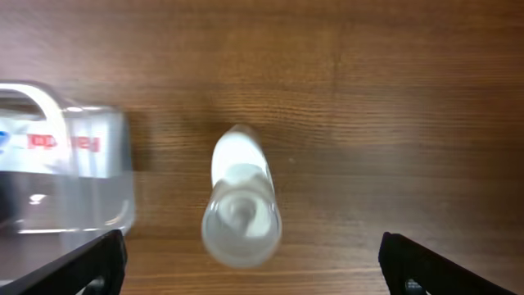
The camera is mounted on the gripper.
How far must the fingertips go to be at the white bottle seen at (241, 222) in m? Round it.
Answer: 0.01
